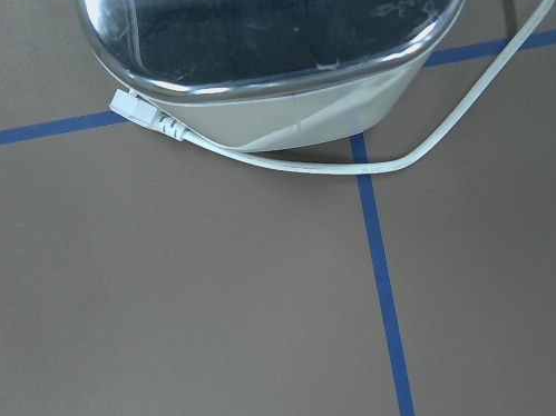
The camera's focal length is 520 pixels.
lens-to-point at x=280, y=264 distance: 36.9 cm
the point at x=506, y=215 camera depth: 35.7 cm
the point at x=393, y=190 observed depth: 36.3 cm
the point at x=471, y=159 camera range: 35.9 cm
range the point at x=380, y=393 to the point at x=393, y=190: 14.3 cm
